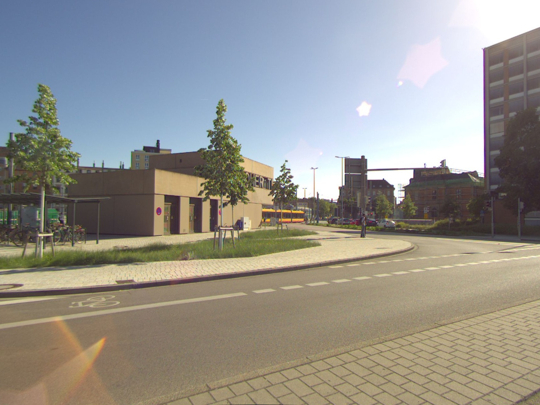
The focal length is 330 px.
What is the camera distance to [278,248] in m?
14.3

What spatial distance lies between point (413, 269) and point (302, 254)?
3931mm

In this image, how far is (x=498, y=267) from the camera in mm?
9258

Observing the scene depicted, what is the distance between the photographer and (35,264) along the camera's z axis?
9.93 m

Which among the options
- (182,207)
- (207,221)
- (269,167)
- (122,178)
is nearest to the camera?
(122,178)

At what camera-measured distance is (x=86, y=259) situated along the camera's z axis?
1057 centimetres

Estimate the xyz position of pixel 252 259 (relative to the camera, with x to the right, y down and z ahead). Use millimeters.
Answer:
(-551, 1733, 10463)

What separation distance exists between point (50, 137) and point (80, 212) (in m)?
16.8

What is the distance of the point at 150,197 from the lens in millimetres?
23007

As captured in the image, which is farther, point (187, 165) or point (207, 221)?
point (187, 165)

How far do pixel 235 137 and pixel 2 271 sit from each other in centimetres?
895

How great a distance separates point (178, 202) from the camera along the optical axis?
2562 centimetres

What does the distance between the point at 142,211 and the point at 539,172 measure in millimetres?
46662

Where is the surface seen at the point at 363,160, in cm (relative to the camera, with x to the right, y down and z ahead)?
(751, -322, 2696)

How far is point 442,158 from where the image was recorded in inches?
1152

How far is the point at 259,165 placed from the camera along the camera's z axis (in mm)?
39576

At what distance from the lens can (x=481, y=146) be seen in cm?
7555

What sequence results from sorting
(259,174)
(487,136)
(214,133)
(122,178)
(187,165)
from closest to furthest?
(214,133), (122,178), (187,165), (259,174), (487,136)

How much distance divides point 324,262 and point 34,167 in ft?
33.7

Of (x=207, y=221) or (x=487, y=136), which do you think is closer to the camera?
(x=207, y=221)

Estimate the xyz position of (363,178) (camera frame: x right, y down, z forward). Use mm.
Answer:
(7472, -1863, 26998)

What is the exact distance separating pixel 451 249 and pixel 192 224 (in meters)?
19.7

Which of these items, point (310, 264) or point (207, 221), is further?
point (207, 221)
